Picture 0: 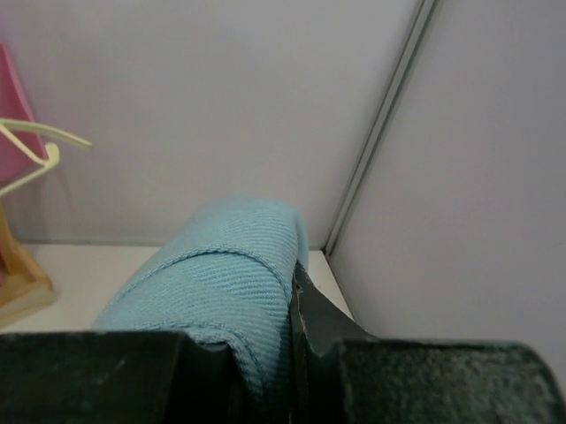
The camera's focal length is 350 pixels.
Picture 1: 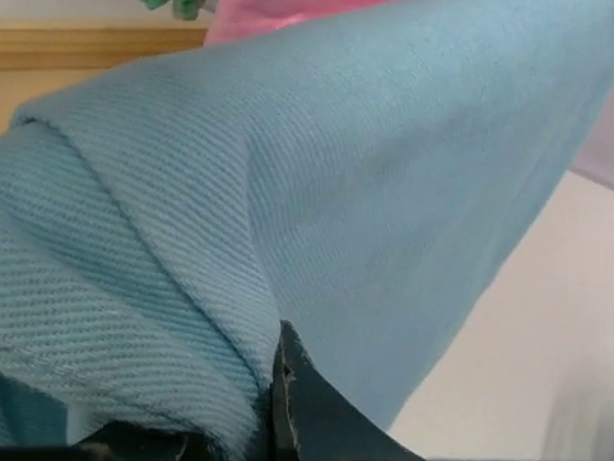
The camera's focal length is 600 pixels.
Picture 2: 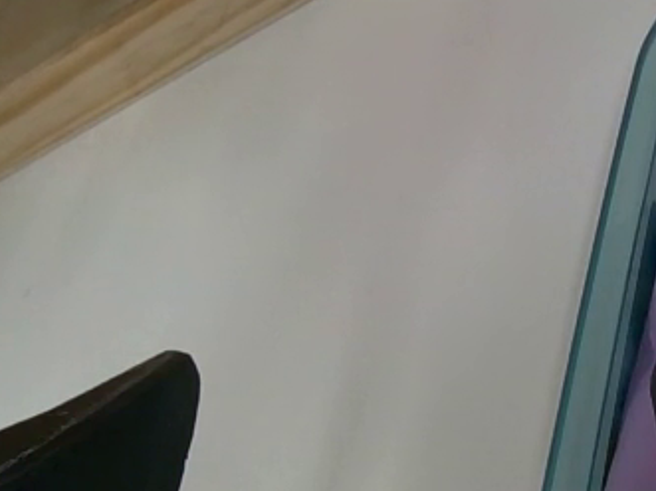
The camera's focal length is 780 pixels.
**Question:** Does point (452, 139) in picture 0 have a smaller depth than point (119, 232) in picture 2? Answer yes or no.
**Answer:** no

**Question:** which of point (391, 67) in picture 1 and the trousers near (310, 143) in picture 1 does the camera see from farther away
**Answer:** point (391, 67) in picture 1

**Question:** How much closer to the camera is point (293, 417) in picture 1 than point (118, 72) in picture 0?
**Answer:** 48.9 cm

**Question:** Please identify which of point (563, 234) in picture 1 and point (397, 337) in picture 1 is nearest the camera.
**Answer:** point (397, 337) in picture 1

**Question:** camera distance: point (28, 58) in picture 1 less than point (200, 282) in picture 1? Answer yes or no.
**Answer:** no

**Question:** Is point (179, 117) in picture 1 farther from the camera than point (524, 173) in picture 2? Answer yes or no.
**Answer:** no

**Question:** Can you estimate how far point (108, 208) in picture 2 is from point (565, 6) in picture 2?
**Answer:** 29.0 cm

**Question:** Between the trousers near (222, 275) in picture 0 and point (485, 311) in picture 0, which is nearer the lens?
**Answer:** the trousers near (222, 275) in picture 0

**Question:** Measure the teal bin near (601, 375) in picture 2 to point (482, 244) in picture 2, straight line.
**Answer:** 13.6 cm

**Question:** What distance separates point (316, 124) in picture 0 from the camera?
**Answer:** 71.6 cm

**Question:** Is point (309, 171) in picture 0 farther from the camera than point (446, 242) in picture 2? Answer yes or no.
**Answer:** yes

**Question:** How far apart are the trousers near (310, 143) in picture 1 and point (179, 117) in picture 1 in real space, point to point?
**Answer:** 2.8 cm

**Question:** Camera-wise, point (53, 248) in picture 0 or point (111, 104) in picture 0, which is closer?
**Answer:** point (111, 104) in picture 0

